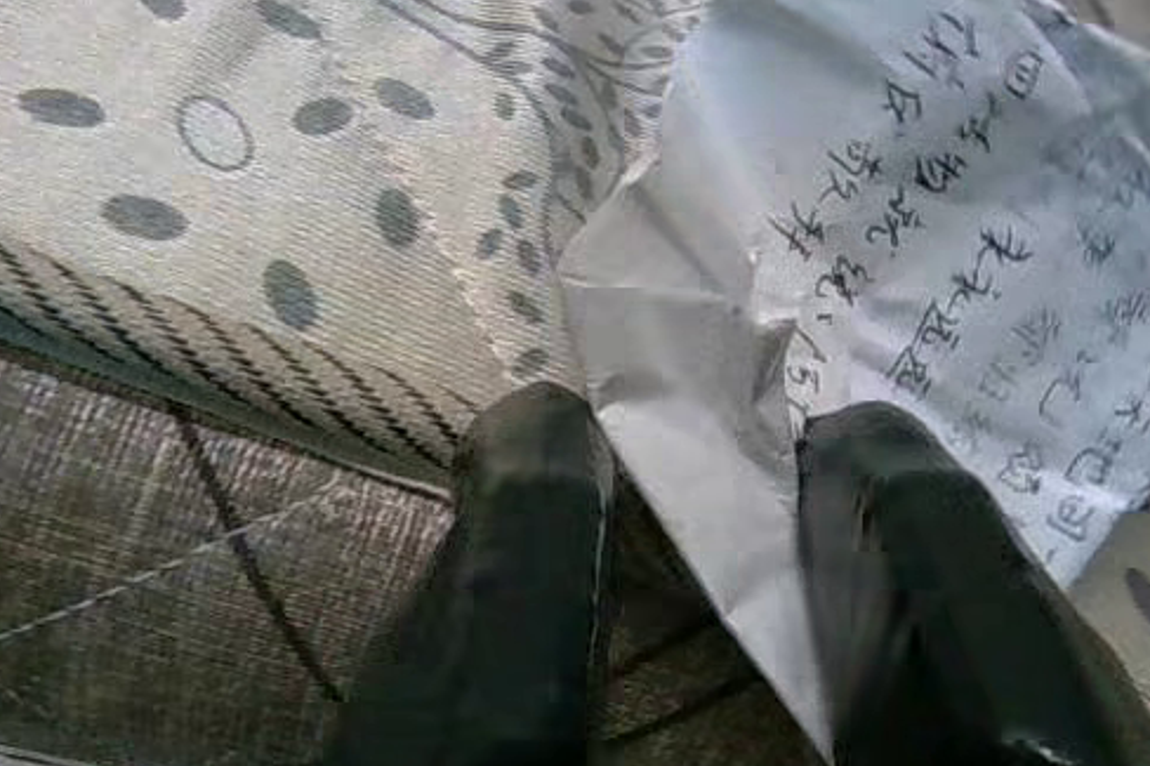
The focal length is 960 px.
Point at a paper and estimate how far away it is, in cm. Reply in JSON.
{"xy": [924, 194], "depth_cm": 11.1}
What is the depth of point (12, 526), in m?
0.101
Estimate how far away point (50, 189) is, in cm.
10.5
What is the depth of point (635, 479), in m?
0.106
